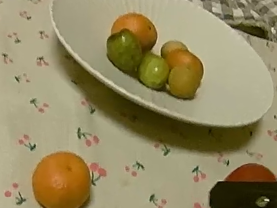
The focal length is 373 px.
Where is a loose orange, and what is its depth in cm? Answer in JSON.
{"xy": [61, 182], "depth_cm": 20.3}
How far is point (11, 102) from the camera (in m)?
0.25
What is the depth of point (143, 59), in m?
0.31
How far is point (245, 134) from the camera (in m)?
0.32
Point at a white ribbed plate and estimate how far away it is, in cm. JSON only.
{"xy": [225, 105], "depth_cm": 29.9}
